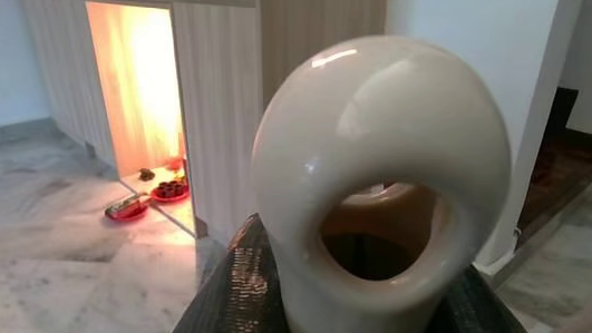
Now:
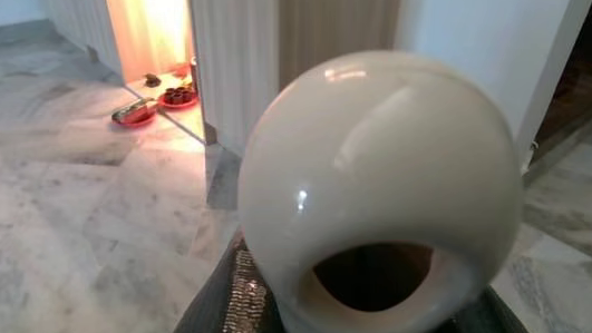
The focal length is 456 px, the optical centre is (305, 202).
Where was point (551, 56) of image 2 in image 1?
[522, 150]
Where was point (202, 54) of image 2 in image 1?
[192, 153]
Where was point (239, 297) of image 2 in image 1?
on the gripper
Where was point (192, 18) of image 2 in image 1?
[183, 121]
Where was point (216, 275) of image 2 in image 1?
on the gripper
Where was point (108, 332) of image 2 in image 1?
out of view
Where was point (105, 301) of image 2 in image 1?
out of view
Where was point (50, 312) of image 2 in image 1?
out of view
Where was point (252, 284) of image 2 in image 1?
on the gripper
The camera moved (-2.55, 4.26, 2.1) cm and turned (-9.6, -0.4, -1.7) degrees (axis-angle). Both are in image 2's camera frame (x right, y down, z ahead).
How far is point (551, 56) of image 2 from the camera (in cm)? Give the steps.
Match in image 1: (522, 150)
Lens distortion: small
Corrected for the turn = (522, 150) rotated by (9.6, 0.4, 1.7) degrees = (536, 77)
Shift in y = 77 − 56 = 21 px
Pixels from centre = 77 − 202 = -125 px
Depth = (focal length × move down − pixels from centre × move ahead) / shift = (456 × 4.26 − (-125) × 2.1) / 21 = (1942.56 − (-262.5)) / 21 = 2205.06 / 21 = 105.0 cm
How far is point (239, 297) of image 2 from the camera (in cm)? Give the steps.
Match in image 1: it moves with the camera, so can't triangulate
Estimated depth ≈ 6.5 cm
